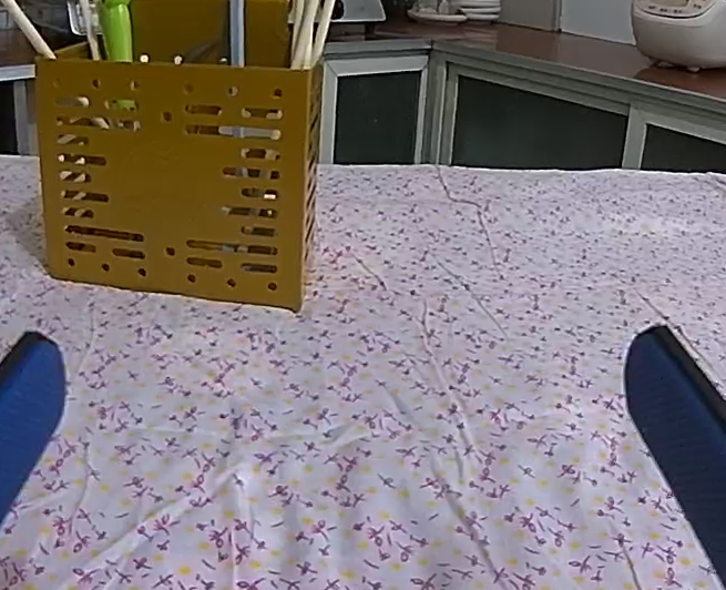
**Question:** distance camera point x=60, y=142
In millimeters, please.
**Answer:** Somewhere near 337 mm.

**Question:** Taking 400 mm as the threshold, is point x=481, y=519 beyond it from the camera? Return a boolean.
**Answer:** false

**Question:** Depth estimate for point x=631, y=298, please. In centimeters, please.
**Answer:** Point x=631, y=298 sits about 39.6 cm away.

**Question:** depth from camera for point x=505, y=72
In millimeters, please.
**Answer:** The depth is 1330 mm.

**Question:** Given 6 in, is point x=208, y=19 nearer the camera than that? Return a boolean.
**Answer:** false

